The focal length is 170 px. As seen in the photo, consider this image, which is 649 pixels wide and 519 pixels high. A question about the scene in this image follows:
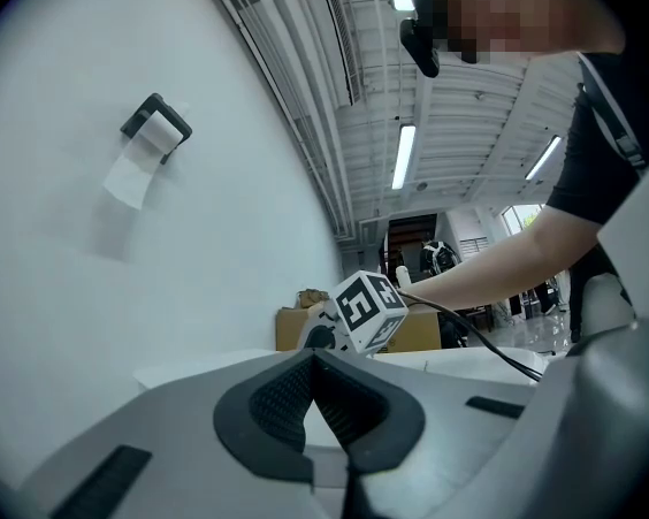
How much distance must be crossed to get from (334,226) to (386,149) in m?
1.939

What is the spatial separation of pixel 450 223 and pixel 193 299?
4.595 meters

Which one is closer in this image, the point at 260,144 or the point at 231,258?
the point at 231,258

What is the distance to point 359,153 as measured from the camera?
249.2 cm

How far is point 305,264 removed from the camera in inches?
62.92

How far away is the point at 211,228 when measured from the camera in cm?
55.8

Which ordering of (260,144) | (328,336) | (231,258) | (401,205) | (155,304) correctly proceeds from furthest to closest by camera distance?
(401,205) > (260,144) > (231,258) > (155,304) > (328,336)

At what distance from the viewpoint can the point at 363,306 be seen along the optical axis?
0.199 metres

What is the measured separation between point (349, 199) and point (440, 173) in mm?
1875

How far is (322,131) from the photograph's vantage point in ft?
6.075

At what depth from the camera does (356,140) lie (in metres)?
2.282

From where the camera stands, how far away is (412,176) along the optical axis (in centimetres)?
274.2

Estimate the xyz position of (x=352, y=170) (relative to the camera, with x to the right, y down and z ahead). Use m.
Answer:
(0.496, -1.530, 2.820)

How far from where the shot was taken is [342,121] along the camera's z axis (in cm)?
198.6

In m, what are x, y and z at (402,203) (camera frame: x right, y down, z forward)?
(1.685, -1.224, 3.541)

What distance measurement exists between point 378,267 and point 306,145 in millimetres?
3023

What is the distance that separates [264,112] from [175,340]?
162.8cm

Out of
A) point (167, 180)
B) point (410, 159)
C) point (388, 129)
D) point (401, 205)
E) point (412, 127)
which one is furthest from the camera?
point (401, 205)

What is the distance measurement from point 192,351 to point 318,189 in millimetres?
2942

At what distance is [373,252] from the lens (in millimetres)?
4209

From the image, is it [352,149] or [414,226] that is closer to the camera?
[352,149]

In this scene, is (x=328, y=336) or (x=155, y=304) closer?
(x=328, y=336)

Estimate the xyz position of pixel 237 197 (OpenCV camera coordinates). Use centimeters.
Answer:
(-40.3, -29.6, 73.5)
